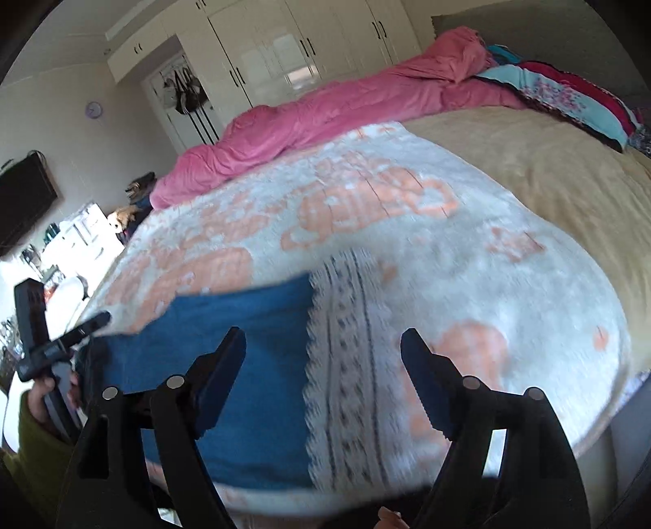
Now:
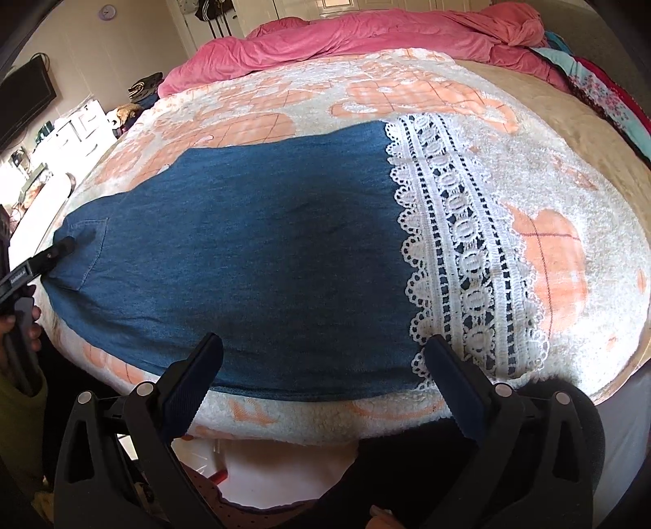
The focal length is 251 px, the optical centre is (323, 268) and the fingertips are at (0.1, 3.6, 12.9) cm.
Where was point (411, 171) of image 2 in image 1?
[323, 326]
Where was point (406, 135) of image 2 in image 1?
[328, 280]
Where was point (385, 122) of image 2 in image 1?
[309, 271]
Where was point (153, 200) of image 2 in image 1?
[157, 343]
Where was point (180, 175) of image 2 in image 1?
[173, 322]
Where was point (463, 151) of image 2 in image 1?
[370, 292]
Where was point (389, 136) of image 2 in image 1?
[313, 286]
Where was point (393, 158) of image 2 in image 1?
[314, 309]
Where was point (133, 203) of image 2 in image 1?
[142, 343]
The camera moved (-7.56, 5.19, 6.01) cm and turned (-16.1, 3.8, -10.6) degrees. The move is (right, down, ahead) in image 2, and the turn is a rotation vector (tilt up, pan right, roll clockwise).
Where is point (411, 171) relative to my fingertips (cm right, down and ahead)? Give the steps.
In image 1: (323, 326)
Lens distortion: too large to triangulate
Depth ≈ 15.1 cm
Right of the camera ≈ 5.8 cm
Down from the camera ≈ -6.5 cm
Offset = (right, down, depth) − fingertips = (5.8, -6.5, 15.1) − (0.1, 3.6, 12.9) = (5.7, -10.1, 2.2) cm
Between the fingers? no
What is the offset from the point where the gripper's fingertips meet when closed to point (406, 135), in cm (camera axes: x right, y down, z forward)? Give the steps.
In image 1: (328, 280)
Lens distortion: too large to triangulate
Depth ≈ 17.0 cm
Right of the camera ≈ 6.5 cm
Down from the camera ≈ -10.5 cm
Offset = (right, down, depth) − fingertips = (6.5, -10.5, 17.0) − (0.1, 3.6, 12.9) = (6.4, -14.1, 4.1) cm
Between the fingers? no
